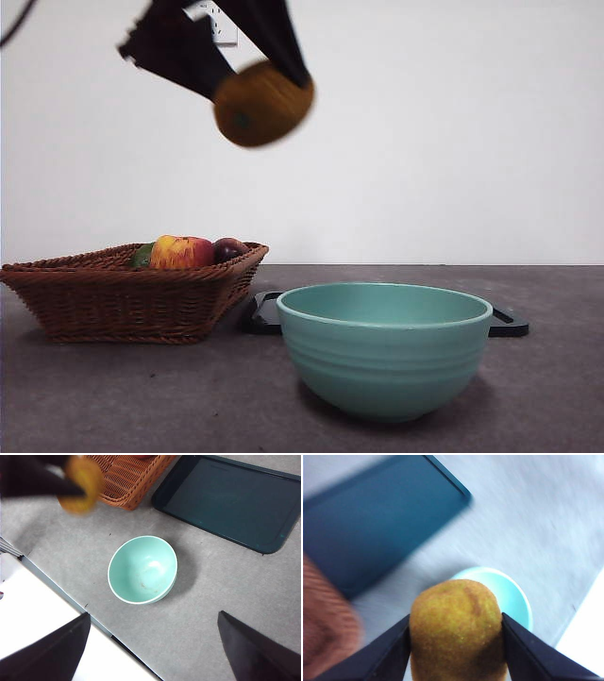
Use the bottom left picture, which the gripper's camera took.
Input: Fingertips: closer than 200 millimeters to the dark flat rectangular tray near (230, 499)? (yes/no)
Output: no
